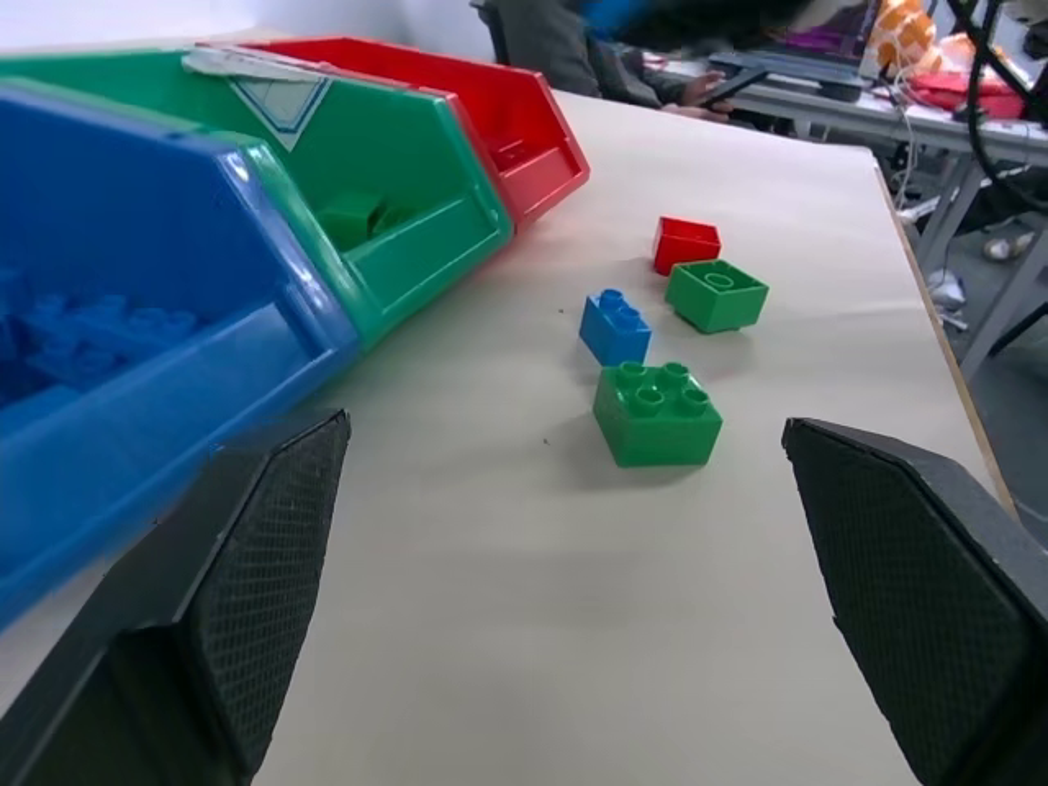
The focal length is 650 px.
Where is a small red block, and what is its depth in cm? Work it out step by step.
Position in the image: (682, 241)
Edge pixels: (656, 244), (719, 256)
Size in pixels = sqrt((719 - 656)**2 + (256 - 244)**2) = 64 px
Real size ~ 3.4 cm
Depth = focal length * real size / size in pixels = 650 * 3.4 / 64 = 34.5 cm
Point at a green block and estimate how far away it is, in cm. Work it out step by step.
Position in the image: (660, 421)
Edge pixels: (595, 415), (719, 415)
Size in pixels = 719 - 595 = 124 px
Real size ~ 4.2 cm
Depth = focal length * real size / size in pixels = 650 * 4.2 / 124 = 22.0 cm
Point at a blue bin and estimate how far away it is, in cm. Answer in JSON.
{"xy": [169, 318], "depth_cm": 20.1}
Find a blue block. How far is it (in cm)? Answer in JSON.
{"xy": [613, 331], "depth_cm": 25.3}
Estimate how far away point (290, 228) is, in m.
0.189
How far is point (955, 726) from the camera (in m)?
0.062
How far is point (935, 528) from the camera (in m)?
0.065
